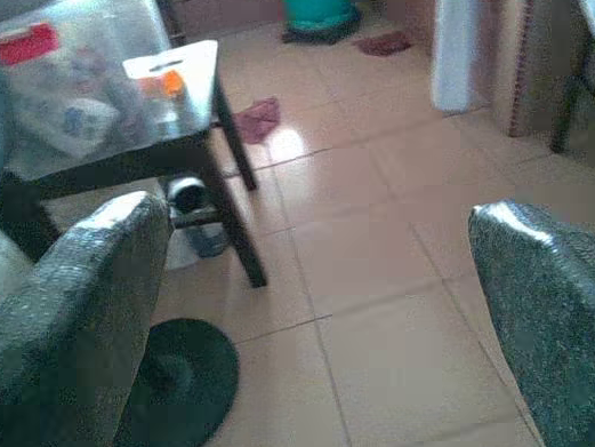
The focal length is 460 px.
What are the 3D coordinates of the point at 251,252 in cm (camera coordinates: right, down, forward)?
(-9.1, 5.7, 93.3)

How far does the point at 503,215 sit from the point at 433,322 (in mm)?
831

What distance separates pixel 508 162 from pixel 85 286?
3.886 feet

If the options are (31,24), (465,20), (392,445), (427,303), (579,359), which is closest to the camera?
(579,359)

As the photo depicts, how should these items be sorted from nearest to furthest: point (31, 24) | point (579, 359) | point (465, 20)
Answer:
point (579, 359)
point (31, 24)
point (465, 20)

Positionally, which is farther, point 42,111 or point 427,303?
point 427,303

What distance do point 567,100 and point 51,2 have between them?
996 millimetres

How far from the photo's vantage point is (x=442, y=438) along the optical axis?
74.8cm

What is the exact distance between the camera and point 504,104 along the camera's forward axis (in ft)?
3.782

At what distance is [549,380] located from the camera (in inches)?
2.89

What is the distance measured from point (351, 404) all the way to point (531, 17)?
2.818ft

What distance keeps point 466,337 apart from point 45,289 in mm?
870

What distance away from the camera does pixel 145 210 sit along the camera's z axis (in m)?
0.087

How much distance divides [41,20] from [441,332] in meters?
0.795

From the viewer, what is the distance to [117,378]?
75 mm

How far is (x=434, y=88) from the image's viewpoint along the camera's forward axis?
1.277 m

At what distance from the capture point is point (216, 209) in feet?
2.786

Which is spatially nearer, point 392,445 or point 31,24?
point 31,24

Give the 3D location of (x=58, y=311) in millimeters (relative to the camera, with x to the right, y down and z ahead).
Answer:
(-31, 11, 61)

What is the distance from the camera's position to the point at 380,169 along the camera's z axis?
1.189 meters

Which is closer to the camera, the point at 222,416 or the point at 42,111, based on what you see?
the point at 42,111

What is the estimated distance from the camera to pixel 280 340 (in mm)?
911

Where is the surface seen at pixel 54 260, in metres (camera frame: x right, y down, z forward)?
(-0.035, 0.005, 0.068)
